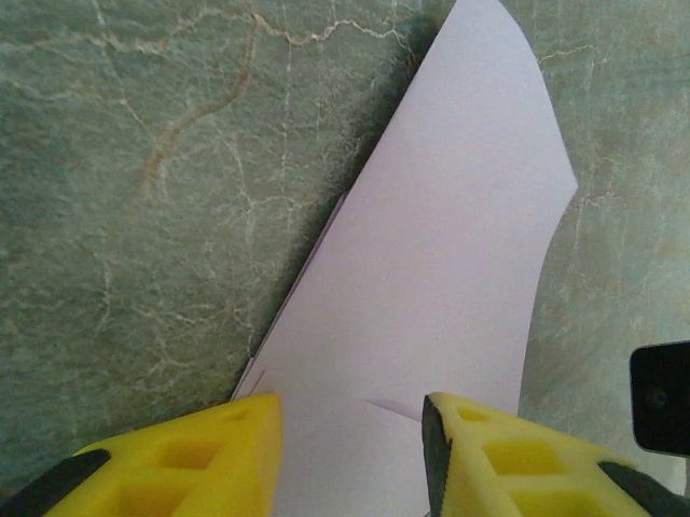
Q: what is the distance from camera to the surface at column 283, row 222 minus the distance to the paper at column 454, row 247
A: -40 mm
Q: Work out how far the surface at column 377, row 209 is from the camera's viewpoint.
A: 107 mm
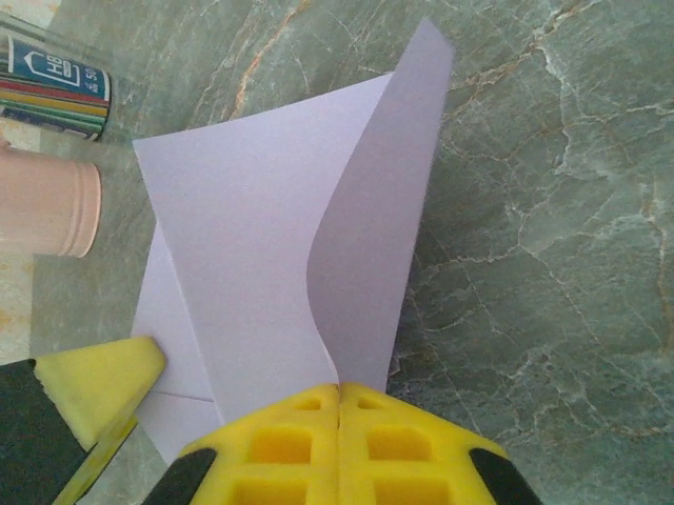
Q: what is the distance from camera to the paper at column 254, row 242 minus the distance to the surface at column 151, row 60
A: -196 mm
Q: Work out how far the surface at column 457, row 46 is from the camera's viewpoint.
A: 140 mm
